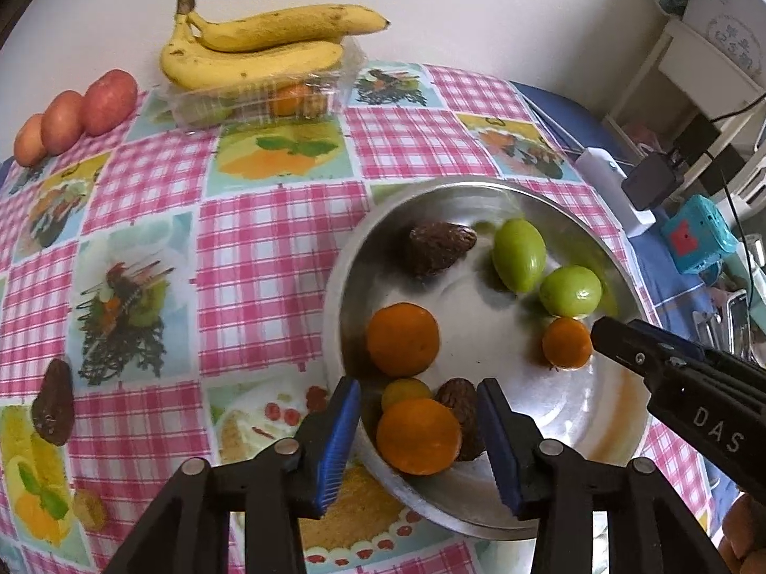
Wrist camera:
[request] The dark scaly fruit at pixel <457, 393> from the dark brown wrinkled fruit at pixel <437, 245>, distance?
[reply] 8.8 cm
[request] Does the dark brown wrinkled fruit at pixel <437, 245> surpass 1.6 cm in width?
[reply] Yes
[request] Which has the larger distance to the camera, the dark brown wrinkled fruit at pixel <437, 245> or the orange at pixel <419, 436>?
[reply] The dark brown wrinkled fruit
